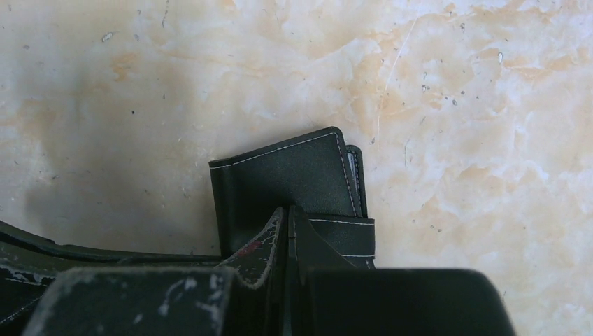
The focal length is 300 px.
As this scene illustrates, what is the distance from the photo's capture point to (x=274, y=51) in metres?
0.154

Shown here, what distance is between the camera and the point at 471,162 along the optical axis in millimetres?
180

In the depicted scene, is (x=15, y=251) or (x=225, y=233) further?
(x=225, y=233)

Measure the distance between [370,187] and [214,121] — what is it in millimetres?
92

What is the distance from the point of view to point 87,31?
5.47 inches

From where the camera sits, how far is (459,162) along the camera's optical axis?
0.179 metres

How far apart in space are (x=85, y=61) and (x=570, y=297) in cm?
32.2

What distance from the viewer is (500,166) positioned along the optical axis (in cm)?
18.4

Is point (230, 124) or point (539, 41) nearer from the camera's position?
point (230, 124)

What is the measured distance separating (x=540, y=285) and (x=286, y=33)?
8.92 inches

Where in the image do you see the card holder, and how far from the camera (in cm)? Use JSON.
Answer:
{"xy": [283, 184], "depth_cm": 15.3}

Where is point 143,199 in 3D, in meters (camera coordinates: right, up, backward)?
(-0.077, -0.015, -0.150)

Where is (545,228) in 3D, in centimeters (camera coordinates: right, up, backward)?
(16.1, -3.8, -19.4)

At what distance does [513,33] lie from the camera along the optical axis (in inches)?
6.95

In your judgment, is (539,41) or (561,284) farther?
(561,284)

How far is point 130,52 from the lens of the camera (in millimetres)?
143

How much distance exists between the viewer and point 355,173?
165 mm

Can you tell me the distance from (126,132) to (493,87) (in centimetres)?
20.4
